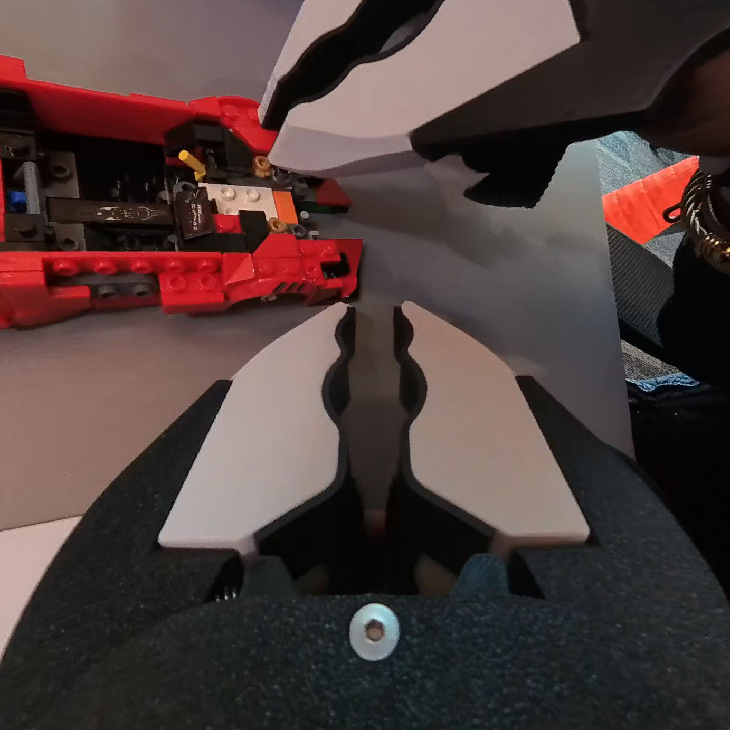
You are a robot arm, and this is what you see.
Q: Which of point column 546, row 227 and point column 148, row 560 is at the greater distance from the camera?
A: Point column 546, row 227.
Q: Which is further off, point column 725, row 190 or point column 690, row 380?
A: Point column 690, row 380.
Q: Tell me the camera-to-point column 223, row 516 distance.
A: ~70 millimeters.
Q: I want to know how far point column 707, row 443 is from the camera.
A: ~209 millimeters.
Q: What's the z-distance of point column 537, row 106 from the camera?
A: ~86 millimeters.
